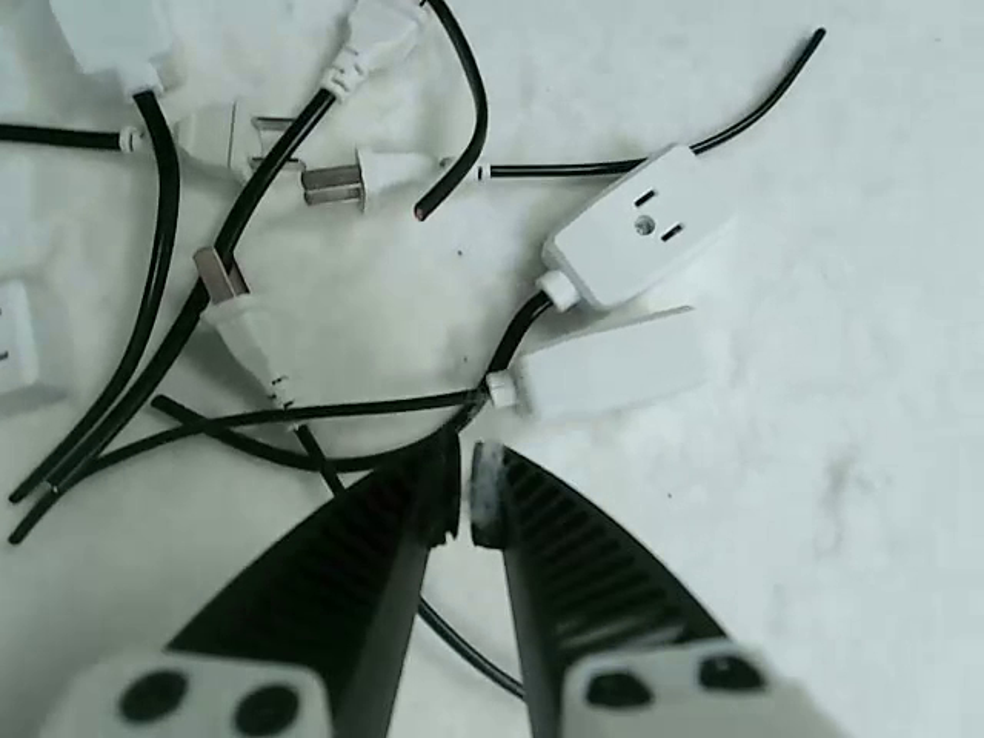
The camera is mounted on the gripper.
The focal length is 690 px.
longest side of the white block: 60mm.
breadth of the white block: 23mm.
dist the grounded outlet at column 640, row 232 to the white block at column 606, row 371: 41mm.
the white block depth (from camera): 188mm.
